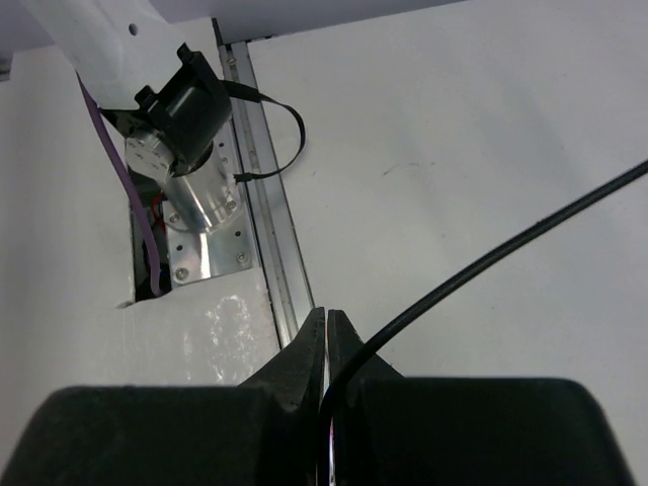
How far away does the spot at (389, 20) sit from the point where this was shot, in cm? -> 55.7 cm
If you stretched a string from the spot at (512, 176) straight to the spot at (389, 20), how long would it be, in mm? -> 292 mm
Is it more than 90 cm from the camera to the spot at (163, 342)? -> No
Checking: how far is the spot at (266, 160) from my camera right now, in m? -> 0.458 m
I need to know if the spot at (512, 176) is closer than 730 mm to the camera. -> Yes
